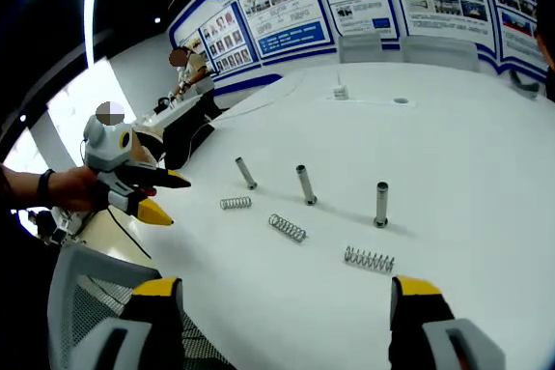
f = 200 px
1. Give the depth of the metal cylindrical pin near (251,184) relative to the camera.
33.3 centimeters
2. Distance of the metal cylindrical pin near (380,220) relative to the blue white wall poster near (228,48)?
353.1 centimeters
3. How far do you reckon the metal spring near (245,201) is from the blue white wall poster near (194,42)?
422.2 centimeters
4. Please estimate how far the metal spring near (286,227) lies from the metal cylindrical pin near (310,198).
5.0 centimeters
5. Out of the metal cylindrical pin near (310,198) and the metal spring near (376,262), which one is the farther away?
The metal cylindrical pin
